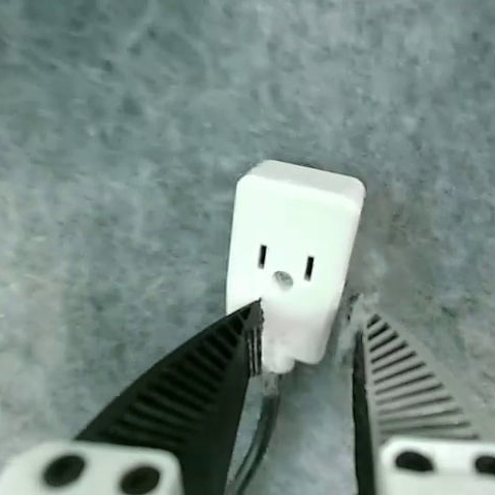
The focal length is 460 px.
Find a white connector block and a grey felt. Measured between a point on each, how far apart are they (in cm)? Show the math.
White connector block: at (297, 213), depth ≈ 11.2 cm
Grey felt: at (113, 119), depth ≈ 12.6 cm
Offset across the image ≈ 5.6 cm
Depth offset = 12.6 − 11.2 = 1.4 cm
Straight-line distance = √(offset across the image² + depth offset²) = √(5.6² + 1.4²) = 5.8 cm
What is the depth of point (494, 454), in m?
0.075
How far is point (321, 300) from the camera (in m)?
0.119
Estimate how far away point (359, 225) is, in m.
0.126
